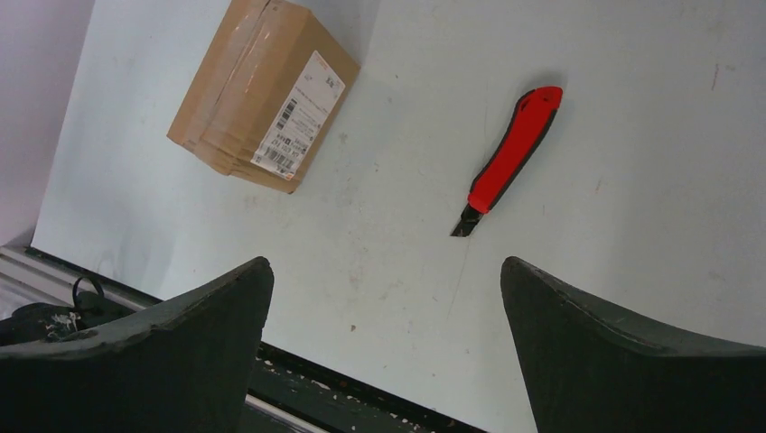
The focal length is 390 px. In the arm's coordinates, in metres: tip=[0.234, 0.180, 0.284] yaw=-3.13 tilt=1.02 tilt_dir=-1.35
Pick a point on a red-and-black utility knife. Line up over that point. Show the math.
Red-and-black utility knife: pixel (538, 104)
Where the gripper would land: (473, 259)
Error right in the image ~ 0.071 m
Error up in the image ~ 0.151 m
Image right, in the arm's axes = (cos(yaw), sin(yaw)) = (cos(-3.13), sin(-3.13)) = (-1.000, -0.012)
Image up, in the arm's axes = (-sin(yaw), cos(yaw)) = (0.012, -1.000)
Move = error right * image right + error up * image up = 0.071 * (-1.000, -0.012) + 0.151 * (0.012, -1.000) = (-0.069, -0.152) m
Target = tip + move = (0.234, 0.180) + (-0.069, -0.152) = (0.165, 0.028) m
Length of the move = sqrt((-0.069)**2 + (-0.152)**2) = 0.167 m
Lined up before the move (within 0.02 m)? 0.167 >= 0.02, so no
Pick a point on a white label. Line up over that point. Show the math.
White label: pixel (317, 89)
Where the gripper would land: (473, 259)
Error right in the image ~ -0.150 m
Error up in the image ~ 0.181 m
Image right, in the arm's axes = (cos(yaw), sin(yaw)) = (cos(-3.13), sin(-3.13)) = (-1.000, -0.012)
Image up, in the arm's axes = (-sin(yaw), cos(yaw)) = (0.012, -1.000)
Move = error right * image right + error up * image up = -0.150 * (-1.000, -0.012) + 0.181 * (0.012, -1.000) = (0.152, -0.179) m
Target = tip + move = (0.234, 0.180) + (0.152, -0.179) = (0.386, 0.001) m
Length of the move = sqrt(0.152**2 + (-0.179)**2) = 0.235 m
Lined up before the move (within 0.02 m)? 0.235 >= 0.02, so no
